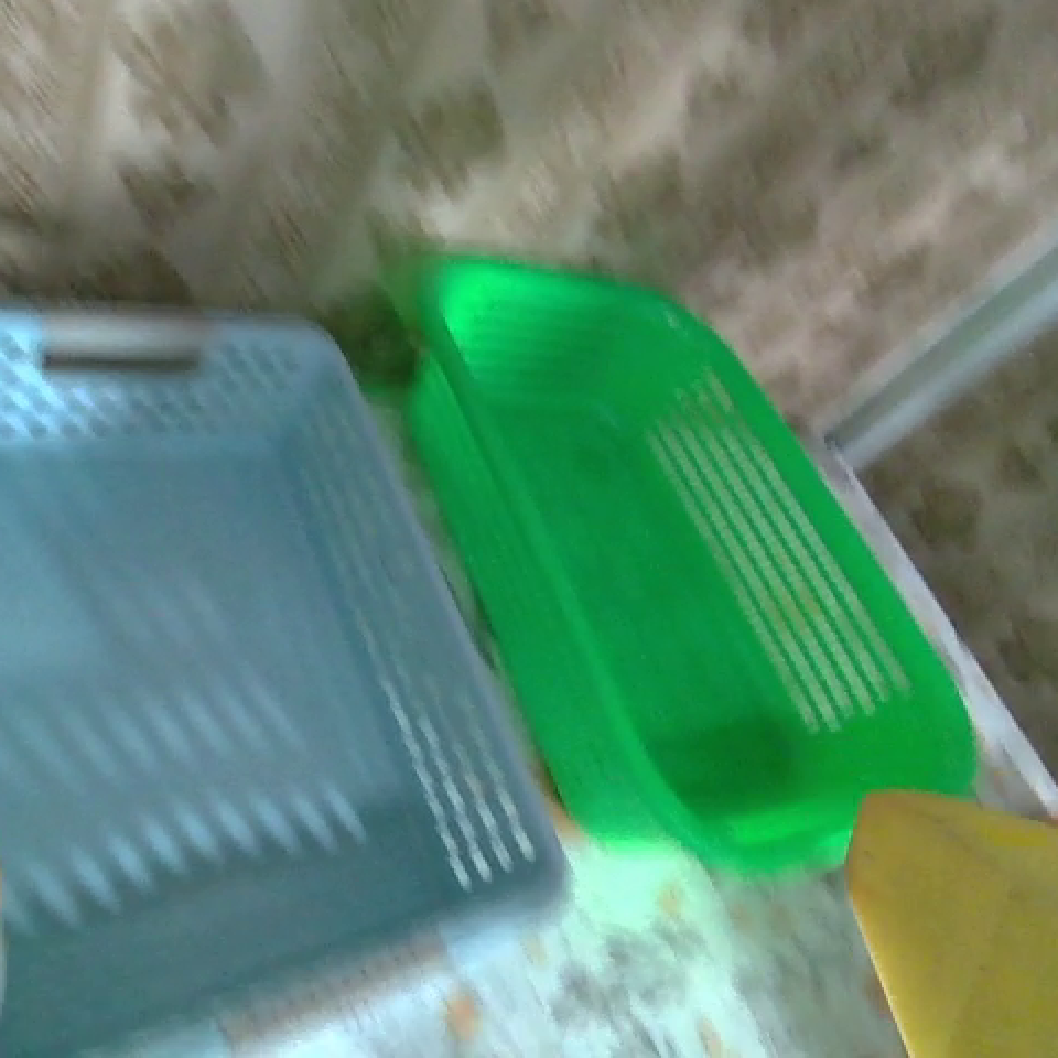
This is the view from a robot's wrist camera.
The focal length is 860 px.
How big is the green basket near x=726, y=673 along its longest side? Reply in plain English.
At full length, the green basket near x=726, y=673 measures close to 37.1 cm.

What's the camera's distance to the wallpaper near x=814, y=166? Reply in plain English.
Seen from the camera, the wallpaper near x=814, y=166 lies at a depth of 55.7 cm.

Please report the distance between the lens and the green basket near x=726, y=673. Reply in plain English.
The estimated depth of the green basket near x=726, y=673 from the camera is 55.2 cm.

